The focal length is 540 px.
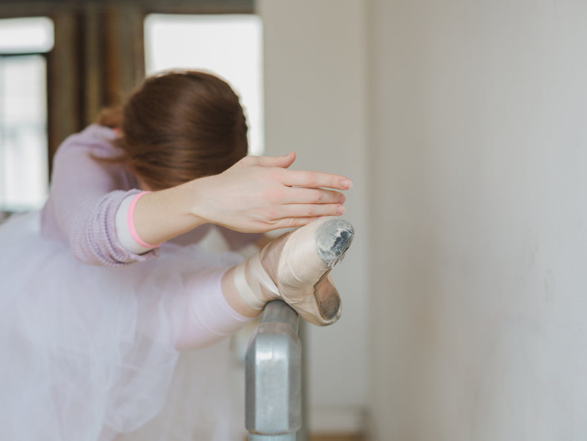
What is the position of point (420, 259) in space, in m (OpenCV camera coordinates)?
(0.24, 0.08, 1.05)

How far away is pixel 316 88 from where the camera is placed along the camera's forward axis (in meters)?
2.06

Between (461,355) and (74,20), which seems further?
(74,20)

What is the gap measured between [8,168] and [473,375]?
5524mm

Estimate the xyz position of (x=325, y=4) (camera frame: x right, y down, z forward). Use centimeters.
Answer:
(12, -81, 204)

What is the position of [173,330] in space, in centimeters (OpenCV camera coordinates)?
(-18, 17, 82)

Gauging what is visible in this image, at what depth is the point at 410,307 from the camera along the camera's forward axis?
1.17 m

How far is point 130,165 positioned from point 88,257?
0.27 m

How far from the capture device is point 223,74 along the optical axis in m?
5.16

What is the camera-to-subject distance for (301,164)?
2.08 m

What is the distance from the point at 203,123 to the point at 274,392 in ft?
1.90

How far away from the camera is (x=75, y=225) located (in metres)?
0.73

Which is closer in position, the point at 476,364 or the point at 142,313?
the point at 476,364

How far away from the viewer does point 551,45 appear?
451 mm

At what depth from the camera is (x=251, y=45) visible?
5148 mm

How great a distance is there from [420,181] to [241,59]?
4406 mm

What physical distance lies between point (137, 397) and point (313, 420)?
4.58 ft

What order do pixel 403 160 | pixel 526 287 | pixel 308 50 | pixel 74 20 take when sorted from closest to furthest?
pixel 526 287 < pixel 403 160 < pixel 308 50 < pixel 74 20

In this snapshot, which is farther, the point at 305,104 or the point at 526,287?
the point at 305,104

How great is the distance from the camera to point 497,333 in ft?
1.93

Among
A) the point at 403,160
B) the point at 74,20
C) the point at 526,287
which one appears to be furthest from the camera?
the point at 74,20

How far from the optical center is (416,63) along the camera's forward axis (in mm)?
1085

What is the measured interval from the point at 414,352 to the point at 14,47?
5321mm
